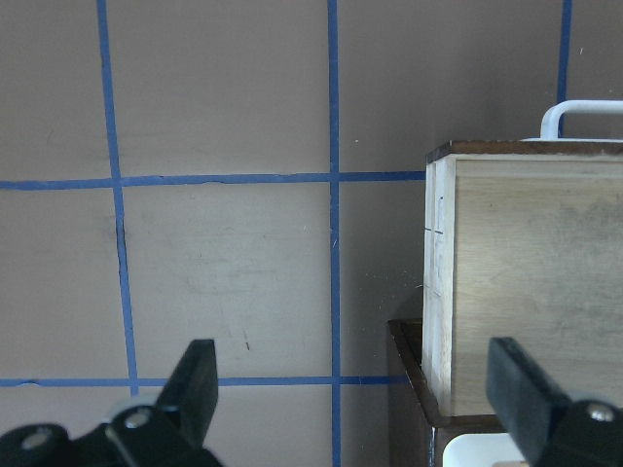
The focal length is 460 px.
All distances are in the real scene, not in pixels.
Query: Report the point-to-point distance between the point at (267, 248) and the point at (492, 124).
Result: 10.8 inches
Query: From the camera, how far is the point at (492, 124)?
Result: 18.9 inches
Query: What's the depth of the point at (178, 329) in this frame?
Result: 20.3 inches
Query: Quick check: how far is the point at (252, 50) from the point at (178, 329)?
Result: 12.4 inches
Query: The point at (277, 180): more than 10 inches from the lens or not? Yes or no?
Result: yes
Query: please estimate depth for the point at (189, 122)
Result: 19.0 inches
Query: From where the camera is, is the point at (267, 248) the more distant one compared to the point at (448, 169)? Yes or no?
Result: yes
